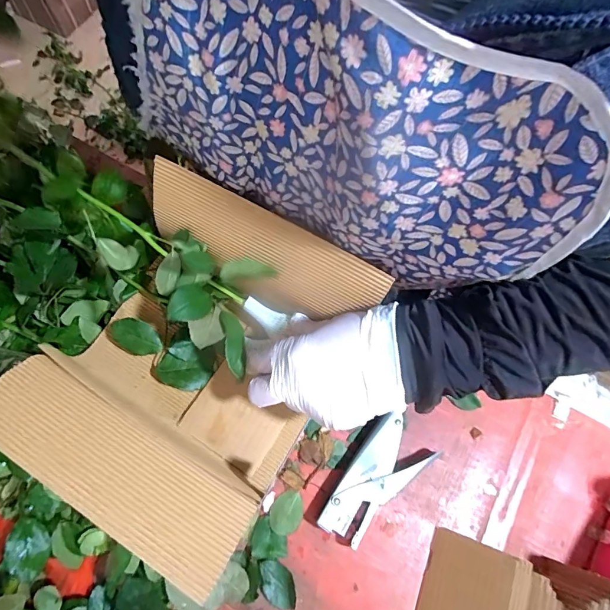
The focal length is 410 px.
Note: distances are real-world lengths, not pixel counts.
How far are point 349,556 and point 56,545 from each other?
0.311 m

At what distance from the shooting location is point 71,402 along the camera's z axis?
0.288 metres

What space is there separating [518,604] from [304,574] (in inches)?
7.72

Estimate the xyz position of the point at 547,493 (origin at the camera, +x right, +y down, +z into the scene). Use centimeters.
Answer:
(26.1, 20.7, 47.3)

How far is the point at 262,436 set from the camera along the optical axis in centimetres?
36.3

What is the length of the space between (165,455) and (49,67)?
189.2 centimetres

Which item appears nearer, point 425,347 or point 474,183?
point 474,183

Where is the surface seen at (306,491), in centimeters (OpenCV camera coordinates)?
(-0.1, 20.8, 45.2)

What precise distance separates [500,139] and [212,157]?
0.619 feet

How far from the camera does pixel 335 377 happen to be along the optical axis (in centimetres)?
28.9

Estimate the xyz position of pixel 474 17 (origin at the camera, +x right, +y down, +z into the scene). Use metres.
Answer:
(0.061, -0.105, 0.160)

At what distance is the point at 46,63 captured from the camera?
1.563 m

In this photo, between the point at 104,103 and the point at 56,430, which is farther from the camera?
the point at 104,103

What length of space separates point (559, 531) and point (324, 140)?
47.5 cm

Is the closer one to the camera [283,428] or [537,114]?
[537,114]

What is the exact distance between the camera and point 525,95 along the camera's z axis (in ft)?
0.576

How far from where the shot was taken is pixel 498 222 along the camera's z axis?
0.726 ft

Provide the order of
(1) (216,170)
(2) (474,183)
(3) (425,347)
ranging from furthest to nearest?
(1) (216,170) → (3) (425,347) → (2) (474,183)

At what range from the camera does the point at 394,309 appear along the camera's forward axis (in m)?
0.290

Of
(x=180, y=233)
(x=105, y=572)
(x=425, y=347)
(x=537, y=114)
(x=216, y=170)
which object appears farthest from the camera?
(x=105, y=572)

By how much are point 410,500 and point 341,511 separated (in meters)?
0.086

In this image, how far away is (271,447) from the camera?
36.2cm

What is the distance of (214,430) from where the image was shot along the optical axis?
1.169 feet
